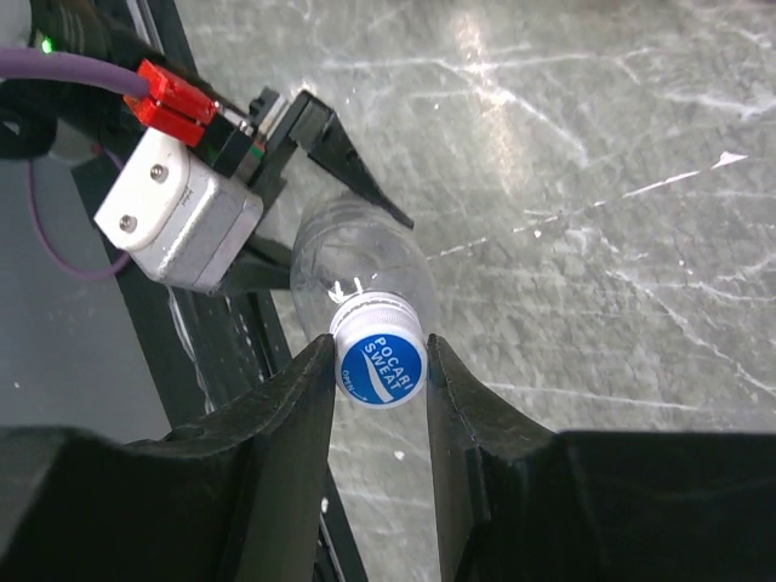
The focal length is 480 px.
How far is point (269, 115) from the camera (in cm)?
20.6
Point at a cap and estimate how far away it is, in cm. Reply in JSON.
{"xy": [376, 330], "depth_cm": 14.0}
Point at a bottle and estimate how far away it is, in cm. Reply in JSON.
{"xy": [381, 366], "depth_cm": 14.3}
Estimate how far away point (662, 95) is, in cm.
39.0
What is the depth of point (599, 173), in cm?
40.4
